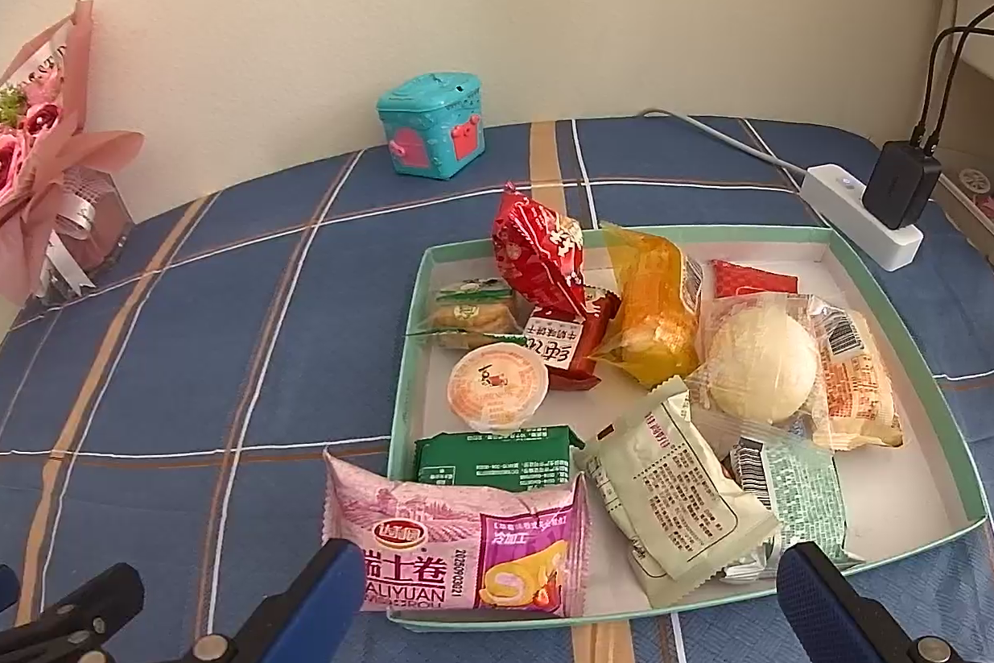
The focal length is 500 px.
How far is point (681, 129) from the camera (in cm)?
46.7
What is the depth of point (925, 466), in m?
0.23
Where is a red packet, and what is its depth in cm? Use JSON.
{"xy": [538, 242], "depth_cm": 24.7}
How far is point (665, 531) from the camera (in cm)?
19.8
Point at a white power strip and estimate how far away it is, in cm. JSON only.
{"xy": [829, 188], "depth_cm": 35.8}
